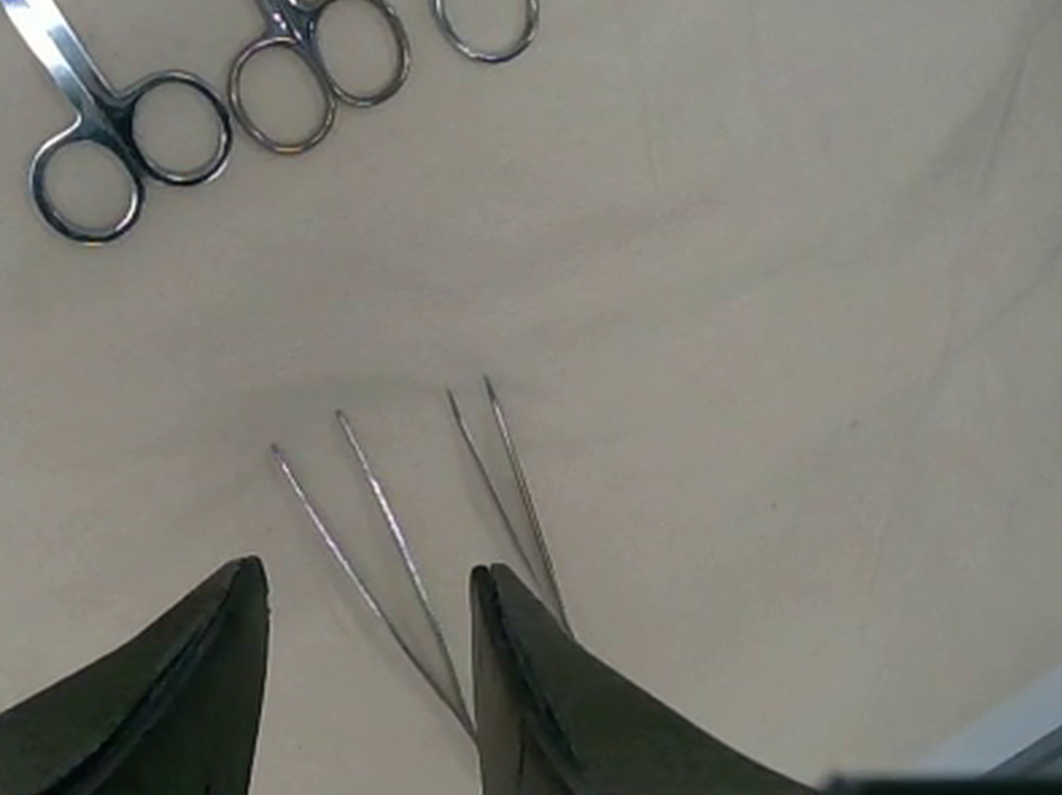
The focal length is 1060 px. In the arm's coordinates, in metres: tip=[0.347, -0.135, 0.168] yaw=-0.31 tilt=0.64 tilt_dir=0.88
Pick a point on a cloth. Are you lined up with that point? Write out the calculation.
Cloth: pixel (799, 246)
Going straight down, the gripper lands at: (248, 367)
Error right in the picture ≈ 0.167 m
Error up in the picture ≈ 0.029 m
Picture right, in the arm's axes = (cos(yaw), sin(yaw)) = (cos(-0.31), sin(-0.31)) = (0.952, -0.305)
Picture up, in the arm's axes = (-sin(yaw), cos(yaw)) = (0.305, 0.952)
Move = error right * picture right + error up * picture up = 0.167 * (0.952, -0.305) + 0.029 * (0.305, 0.952) = (0.168, -0.023) m
New position = tip + move = (0.347, -0.135) + (0.168, -0.023) = (0.515, -0.158) m
Length of the move = sqrt(0.168^2 + (-0.023)^2) = 0.170 m
Lined up (within 0.02 m)? 0.170 >= 0.02, so no
